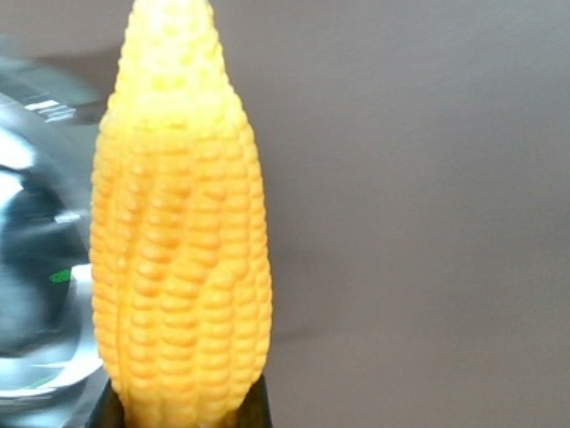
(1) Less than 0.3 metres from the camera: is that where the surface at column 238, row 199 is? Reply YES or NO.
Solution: YES
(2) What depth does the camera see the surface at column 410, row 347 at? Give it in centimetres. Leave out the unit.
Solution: 40.8
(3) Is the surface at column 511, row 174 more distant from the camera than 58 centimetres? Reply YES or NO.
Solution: NO
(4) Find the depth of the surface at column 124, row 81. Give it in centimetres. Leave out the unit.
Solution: 12.2
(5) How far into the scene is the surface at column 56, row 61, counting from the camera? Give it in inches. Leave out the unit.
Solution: 14.4
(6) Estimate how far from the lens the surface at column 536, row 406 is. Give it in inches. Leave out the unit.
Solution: 16.4
